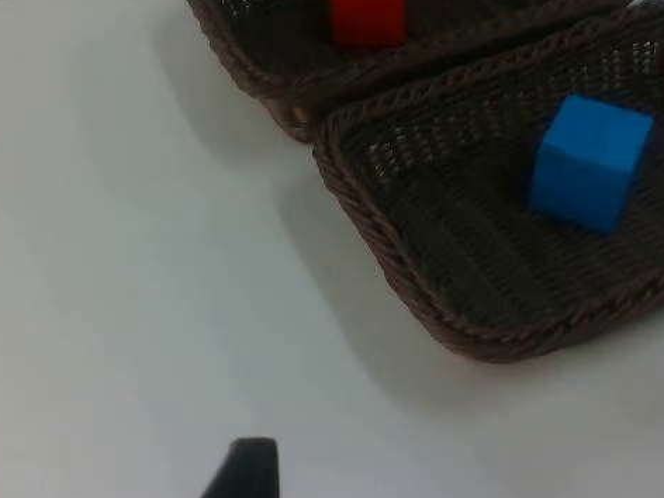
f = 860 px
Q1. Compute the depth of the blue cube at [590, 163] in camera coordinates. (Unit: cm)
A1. 47.1cm.

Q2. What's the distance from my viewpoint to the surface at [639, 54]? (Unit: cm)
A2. I'd say 56.0cm.

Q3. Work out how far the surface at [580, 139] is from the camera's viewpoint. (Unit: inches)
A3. 18.9in, roughly.

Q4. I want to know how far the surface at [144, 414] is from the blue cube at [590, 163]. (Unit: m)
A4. Straight line: 0.272m.

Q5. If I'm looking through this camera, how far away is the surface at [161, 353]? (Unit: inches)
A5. Its depth is about 18.7in.

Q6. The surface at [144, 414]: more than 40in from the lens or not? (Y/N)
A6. N

